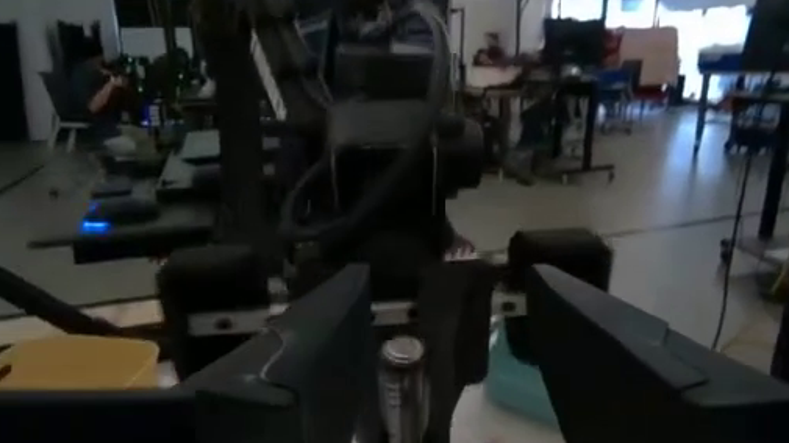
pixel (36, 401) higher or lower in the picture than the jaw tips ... Lower.
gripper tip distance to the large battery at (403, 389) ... 5.7 centimeters.
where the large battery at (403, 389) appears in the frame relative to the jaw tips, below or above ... Below.
